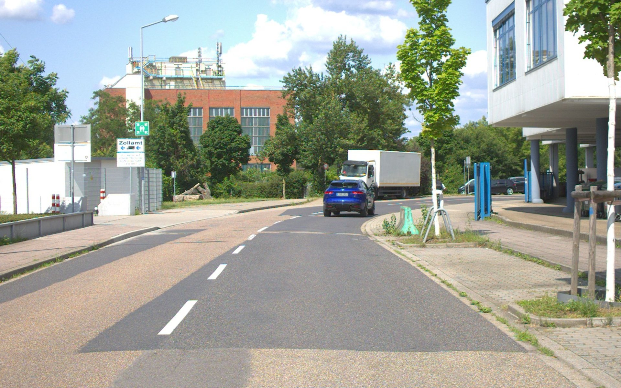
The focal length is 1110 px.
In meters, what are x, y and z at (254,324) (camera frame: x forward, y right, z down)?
(11.21, -0.55, 1.35)

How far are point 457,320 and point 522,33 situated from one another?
131 ft

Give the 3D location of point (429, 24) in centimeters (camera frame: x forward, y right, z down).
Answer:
(2639, 287, -393)

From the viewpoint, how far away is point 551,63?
43654mm

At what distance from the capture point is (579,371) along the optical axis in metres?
8.88

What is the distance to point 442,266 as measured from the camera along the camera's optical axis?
19.9m

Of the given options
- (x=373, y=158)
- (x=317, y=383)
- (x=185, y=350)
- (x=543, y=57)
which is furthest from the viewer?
(x=373, y=158)

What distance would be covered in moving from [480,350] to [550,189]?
6778cm

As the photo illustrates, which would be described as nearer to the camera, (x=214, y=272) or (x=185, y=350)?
(x=185, y=350)

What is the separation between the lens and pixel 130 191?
54337mm

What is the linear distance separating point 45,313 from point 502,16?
45.3 metres

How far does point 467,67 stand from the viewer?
25907 mm

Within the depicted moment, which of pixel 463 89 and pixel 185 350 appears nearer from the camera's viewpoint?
pixel 185 350

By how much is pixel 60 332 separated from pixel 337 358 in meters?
3.12

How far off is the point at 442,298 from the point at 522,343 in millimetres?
3744

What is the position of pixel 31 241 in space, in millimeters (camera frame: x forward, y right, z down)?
(25701, -6426, 1192)

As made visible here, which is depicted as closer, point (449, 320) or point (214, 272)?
point (449, 320)

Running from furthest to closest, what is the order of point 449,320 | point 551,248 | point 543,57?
point 543,57 > point 551,248 > point 449,320

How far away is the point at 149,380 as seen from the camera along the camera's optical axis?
8043mm

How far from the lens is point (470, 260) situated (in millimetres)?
21056

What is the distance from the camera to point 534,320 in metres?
11.6

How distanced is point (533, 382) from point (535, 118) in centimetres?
3986

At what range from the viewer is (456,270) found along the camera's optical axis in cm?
1873
